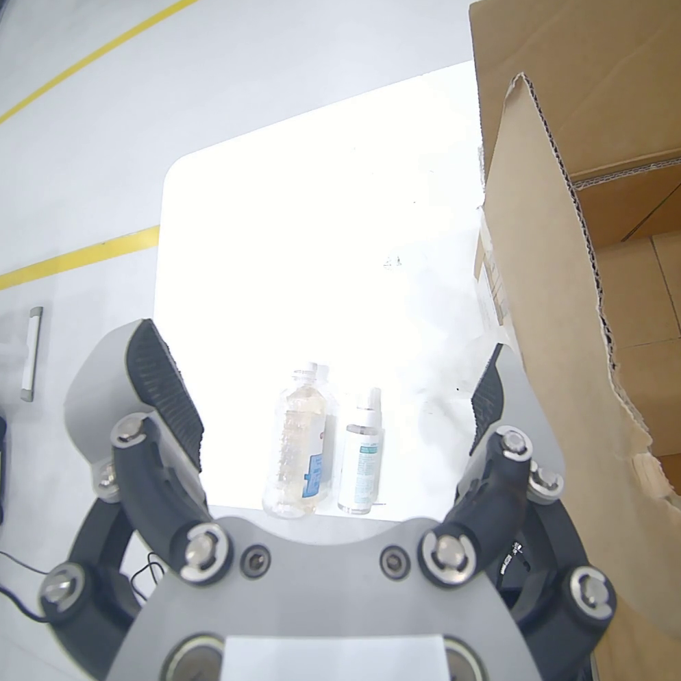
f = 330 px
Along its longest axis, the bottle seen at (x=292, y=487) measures 17.9 centimetres.
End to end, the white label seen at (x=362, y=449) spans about 8.1 centimetres.
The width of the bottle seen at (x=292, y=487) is 5.6 centimetres.
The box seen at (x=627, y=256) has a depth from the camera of 33.4 centimetres.
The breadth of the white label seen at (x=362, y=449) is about 3.8 centimetres.
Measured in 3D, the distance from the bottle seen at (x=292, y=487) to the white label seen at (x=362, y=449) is 9.1 centimetres.
